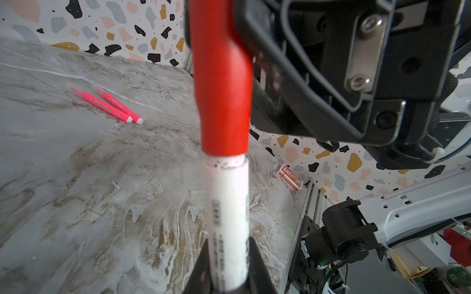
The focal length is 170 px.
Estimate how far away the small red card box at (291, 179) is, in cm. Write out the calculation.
Actual span ≈ 9.4 cm
Edge pixels: (279, 167), (300, 188)
Apparent span = sqrt((300 - 279)^2 + (188 - 167)^2) = 30 px
Depth = focal length * actual span / apparent span = 170 * 9.4 / 30 = 53.3 cm
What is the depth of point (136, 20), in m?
0.53
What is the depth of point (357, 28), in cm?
7.0
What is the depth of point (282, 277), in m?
0.32
